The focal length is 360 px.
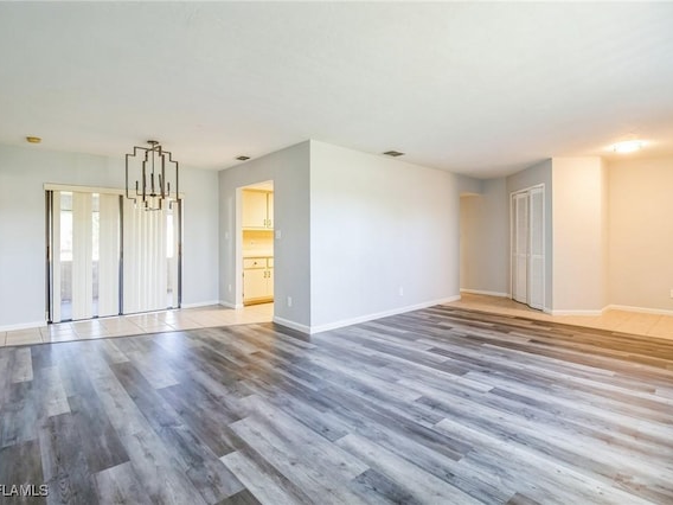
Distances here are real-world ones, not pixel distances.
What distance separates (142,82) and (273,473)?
3.08 metres

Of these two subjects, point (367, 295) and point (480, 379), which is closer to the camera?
point (480, 379)

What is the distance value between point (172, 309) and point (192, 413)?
435 cm

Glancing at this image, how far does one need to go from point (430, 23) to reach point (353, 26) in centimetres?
47

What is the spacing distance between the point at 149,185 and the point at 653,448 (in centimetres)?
713

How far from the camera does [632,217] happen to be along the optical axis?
6.15 meters

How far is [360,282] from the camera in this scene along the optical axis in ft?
18.0

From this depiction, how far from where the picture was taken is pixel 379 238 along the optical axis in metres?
5.77

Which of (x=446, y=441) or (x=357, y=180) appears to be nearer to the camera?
(x=446, y=441)

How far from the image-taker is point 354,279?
17.8ft

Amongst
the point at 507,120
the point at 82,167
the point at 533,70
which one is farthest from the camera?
the point at 82,167

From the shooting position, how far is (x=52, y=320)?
5534mm

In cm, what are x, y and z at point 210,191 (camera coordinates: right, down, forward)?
(-244, -118, 706)

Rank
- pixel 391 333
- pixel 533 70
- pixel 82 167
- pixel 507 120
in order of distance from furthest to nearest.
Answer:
pixel 82 167 > pixel 391 333 > pixel 507 120 > pixel 533 70

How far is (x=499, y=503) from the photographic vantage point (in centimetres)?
171

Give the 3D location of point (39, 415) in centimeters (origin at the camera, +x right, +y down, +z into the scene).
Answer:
(-212, 116, 264)

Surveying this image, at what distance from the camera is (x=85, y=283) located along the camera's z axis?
581cm

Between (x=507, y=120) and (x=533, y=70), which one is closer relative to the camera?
(x=533, y=70)

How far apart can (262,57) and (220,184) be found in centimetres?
480

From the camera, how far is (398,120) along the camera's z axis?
400cm

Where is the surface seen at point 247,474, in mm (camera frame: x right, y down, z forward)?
(-476, 1187, 1943)

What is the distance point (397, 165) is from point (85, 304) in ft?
18.0

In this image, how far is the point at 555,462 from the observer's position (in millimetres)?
2012
